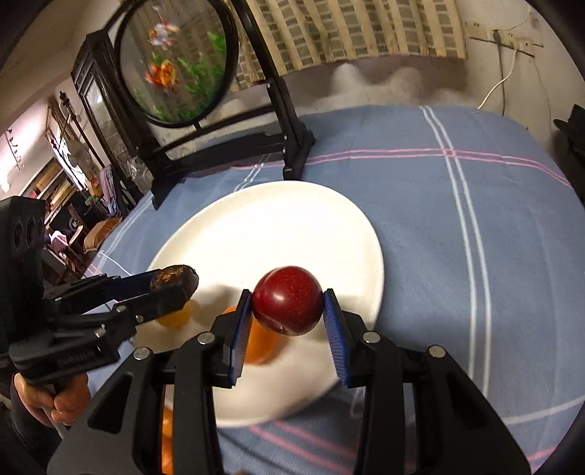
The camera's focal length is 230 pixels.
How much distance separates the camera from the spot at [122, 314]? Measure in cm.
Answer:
From where the picture was taken, the spot at [122, 314] is about 9.5cm away.
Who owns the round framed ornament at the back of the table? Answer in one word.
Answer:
Unknown
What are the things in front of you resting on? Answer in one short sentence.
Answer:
They are on a table covered with a blue striped cloth.
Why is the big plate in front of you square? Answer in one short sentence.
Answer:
The big plate isn't square; it is round.
